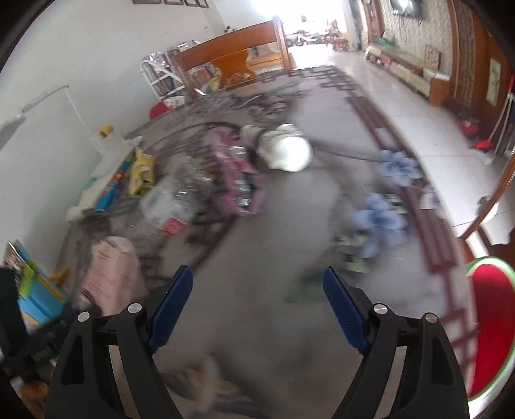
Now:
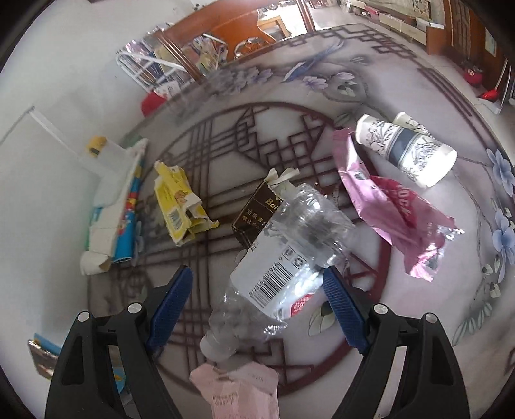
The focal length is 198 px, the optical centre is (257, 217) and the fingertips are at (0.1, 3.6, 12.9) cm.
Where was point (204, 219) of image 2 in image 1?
[150, 183]
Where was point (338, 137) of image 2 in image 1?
[225, 137]
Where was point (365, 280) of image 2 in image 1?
[217, 225]
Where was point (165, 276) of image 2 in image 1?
[120, 220]
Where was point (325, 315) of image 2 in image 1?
[186, 243]
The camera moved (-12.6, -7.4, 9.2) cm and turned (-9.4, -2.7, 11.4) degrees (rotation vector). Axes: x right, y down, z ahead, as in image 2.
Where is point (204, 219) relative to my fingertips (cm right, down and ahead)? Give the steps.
Match in image 1: (150, 183)
Lens distortion: too large to triangulate
Depth: about 21.3 cm
Right of the camera = (x - centre x) * depth / focal length = (204 - 257) * 21.3 / 198 = -5.7 cm
Down from the camera = (y - centre y) * depth / focal length = (219 - 217) * 21.3 / 198 = 0.2 cm
Offset = (right, down, depth) - fingertips = (-5.7, 0.2, 21.3) - (0.1, 3.6, 12.9) = (-5.8, -3.4, 8.4) cm
Between the fingers? no
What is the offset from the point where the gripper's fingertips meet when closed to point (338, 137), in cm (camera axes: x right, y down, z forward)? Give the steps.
Match in image 1: (225, 137)
Lens distortion: too large to triangulate
Depth: about 14.1 cm
Right of the camera: about 6.5 cm
Down from the camera: about -6.5 cm
Offset = (right, down, depth) - fingertips = (6.5, -6.5, 14.1) - (0.1, 3.6, 12.9) = (6.4, -10.1, 1.2) cm
Between the fingers? no
